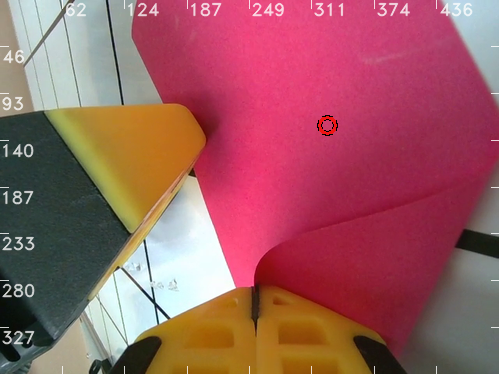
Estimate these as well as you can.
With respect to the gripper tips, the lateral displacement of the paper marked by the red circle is 0.017m right.
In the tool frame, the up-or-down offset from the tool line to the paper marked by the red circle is 0.054m up.
